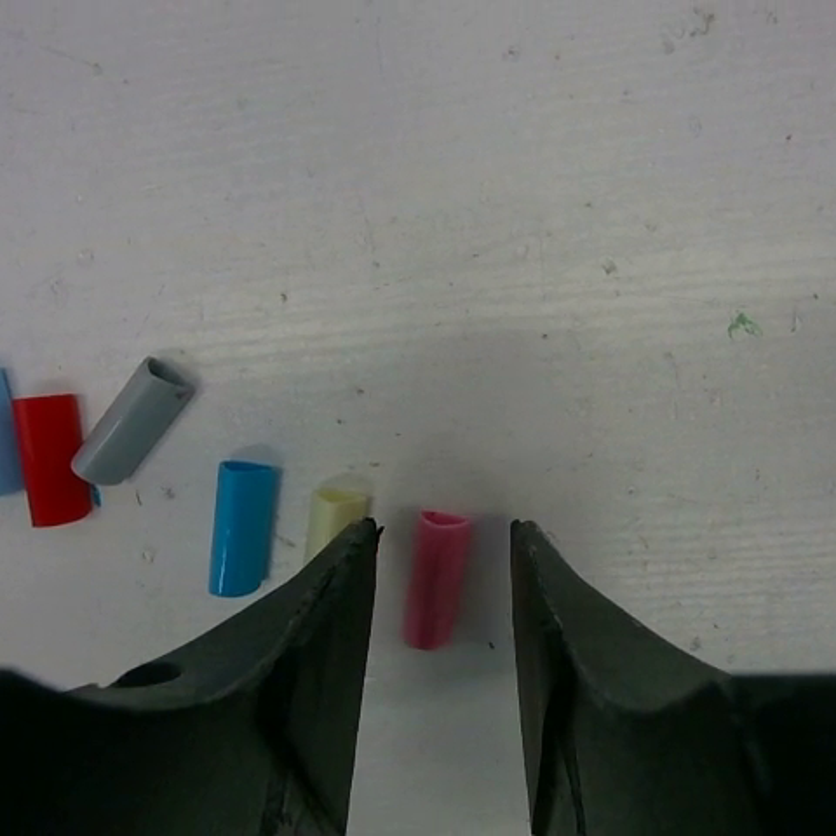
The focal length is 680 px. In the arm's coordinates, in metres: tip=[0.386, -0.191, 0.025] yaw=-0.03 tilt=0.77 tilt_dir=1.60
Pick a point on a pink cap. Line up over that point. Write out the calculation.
Pink cap: at (439, 532)
Going straight down, the gripper lands at: (456, 529)
Error right in the image ≈ -0.004 m
Error up in the image ≈ 0.000 m
Image right, in the arm's axes = (cos(yaw), sin(yaw)) = (cos(-0.03), sin(-0.03)) = (1.000, -0.030)
Image up, in the arm's axes = (-sin(yaw), cos(yaw)) = (0.030, 1.000)
Move = error right × image right + error up × image up = -0.004 × (1.000, -0.030) + 0.000 × (0.030, 1.000) = (-0.004, 0.000) m
Target = tip + move = (0.386, -0.191) + (-0.004, 0.000) = (0.382, -0.191) m
Length of the move = √((-0.004)² + 0.000²) = 0.004 m
Lined up before moving (within 0.02 m)? 0.004 < 0.02, so yes
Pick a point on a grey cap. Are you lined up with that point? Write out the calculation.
Grey cap: at (157, 392)
Going straight down, the gripper lands at: (456, 529)
Error right in the image ≈ -0.068 m
Error up in the image ≈ 0.031 m
Image right, in the arm's axes = (cos(yaw), sin(yaw)) = (cos(-0.03), sin(-0.03)) = (1.000, -0.030)
Image up, in the arm's axes = (-sin(yaw), cos(yaw)) = (0.030, 1.000)
Move = error right × image right + error up × image up = -0.068 × (1.000, -0.030) + 0.031 × (0.030, 1.000) = (-0.067, 0.033) m
Target = tip + move = (0.386, -0.191) + (-0.067, 0.033) = (0.319, -0.158) m
Length of the move = √((-0.067)² + 0.033²) = 0.075 m
Lined up (within 0.02 m)? 0.075 ≥ 0.02, so no
